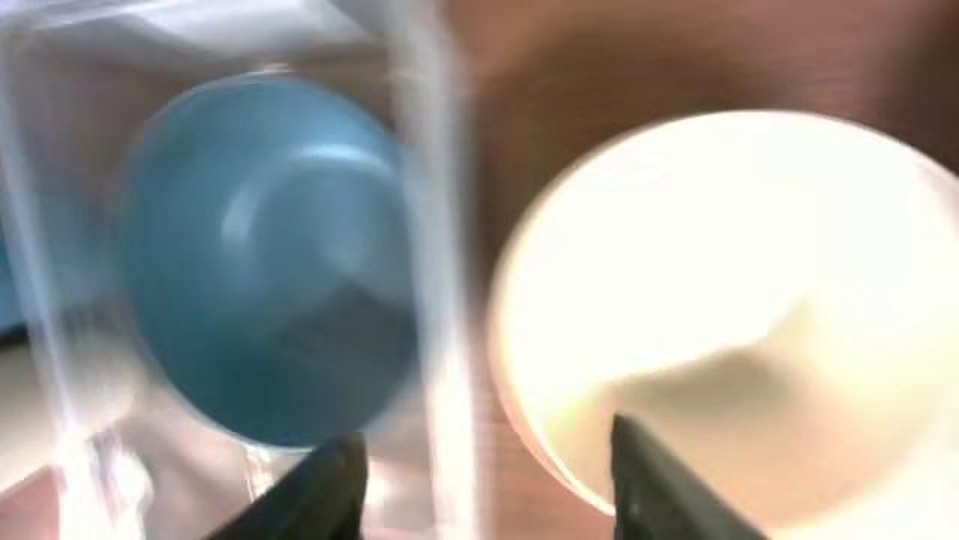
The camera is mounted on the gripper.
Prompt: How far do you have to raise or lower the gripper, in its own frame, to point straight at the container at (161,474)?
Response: It's 216 mm down in the gripper's frame.

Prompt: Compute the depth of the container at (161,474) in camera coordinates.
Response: I'd estimate 356 mm.

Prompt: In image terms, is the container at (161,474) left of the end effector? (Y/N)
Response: Y.

